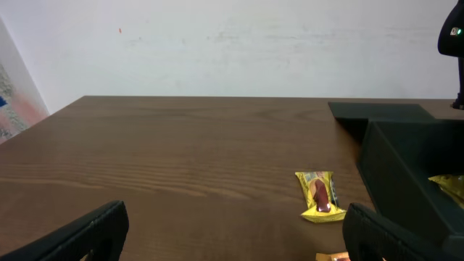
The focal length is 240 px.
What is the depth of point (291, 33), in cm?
57.6
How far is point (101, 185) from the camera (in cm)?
35.6
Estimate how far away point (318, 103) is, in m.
0.572
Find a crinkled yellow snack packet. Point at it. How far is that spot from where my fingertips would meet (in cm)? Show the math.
Where the fingertips would meet: at (231, 214), depth ≈ 9.5 cm
Crinkled yellow snack packet: at (324, 211), depth ≈ 27.1 cm
Ahead = object depth - fingertip depth = 27.1 - 9.5 = 17.6 cm
Right of the fingertips ≈ 10.5 cm
Down from the fingertips ≈ 5.9 cm
Total distance = sqrt(ahead^2 + right^2 + down^2) = sqrt(17.6^2 + 10.5^2 + 5.9^2) = 21.3 cm
